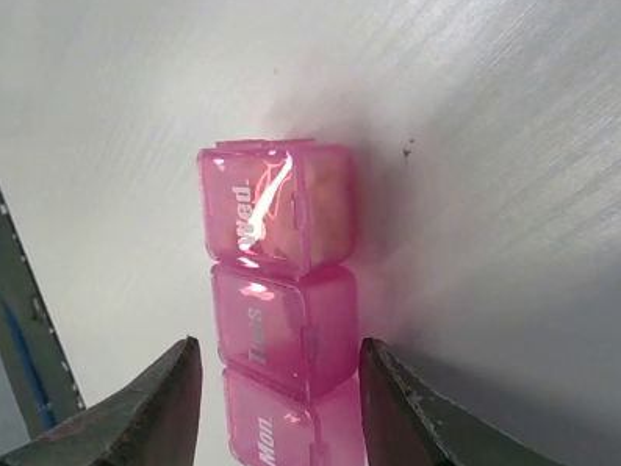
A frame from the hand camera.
**Question:** Distance to the point at x=69, y=147 exceeds distance to the point at x=524, y=55 by how much? Tell me briefly.
**Answer:** About 166 millimetres.

**Question:** Guess how far the point at x=468, y=391 is from the lens. Answer in a sentence.
**Answer:** It's roughly 131 millimetres from the lens.

**Question:** how far away is the point at x=407, y=110 from the point at x=512, y=150
Tell me briefly.
**Answer:** 26 millimetres

